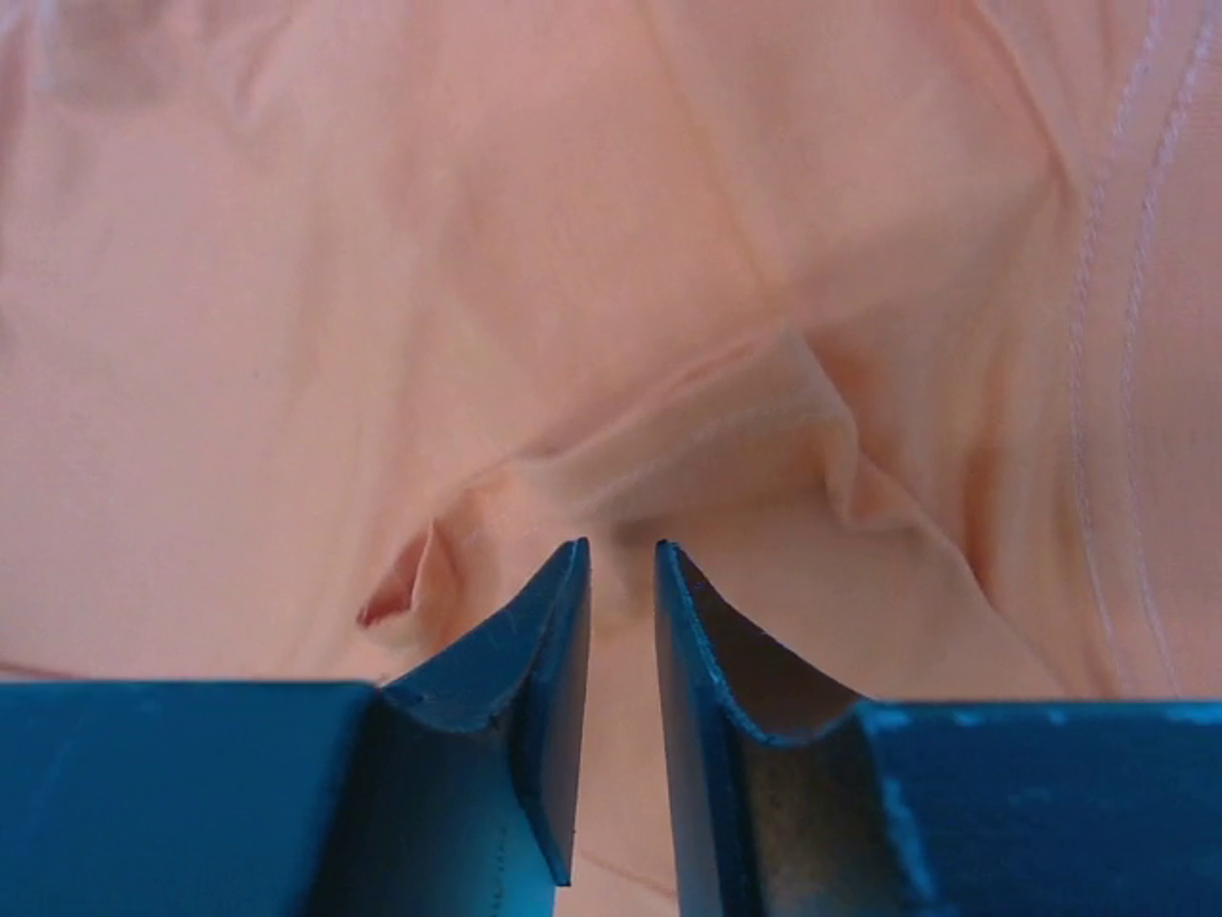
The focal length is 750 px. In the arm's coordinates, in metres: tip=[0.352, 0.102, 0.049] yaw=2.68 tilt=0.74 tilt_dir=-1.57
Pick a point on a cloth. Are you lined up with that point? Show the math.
Cloth: at (392, 297)
Spot straight below the gripper: (665, 522)
Offset right in the picture: about -0.077 m
Offset up in the picture: about 0.050 m
Picture right, in the arm's axes = (cos(yaw), sin(yaw)) = (cos(2.68), sin(2.68)) = (-0.895, 0.445)
Picture up, in the arm's axes = (-sin(yaw), cos(yaw)) = (-0.445, -0.895)
Move = offset right * picture right + offset up * picture up = -0.077 * (-0.895, 0.445) + 0.050 * (-0.445, -0.895) = (0.047, -0.079) m
Target = tip + move = (0.352, 0.102) + (0.047, -0.079) = (0.399, 0.023) m
Distance to move = sqrt(0.047^2 + (-0.079)^2) = 0.092 m
Lined up (within 0.02 m)? 0.092 >= 0.02, so no
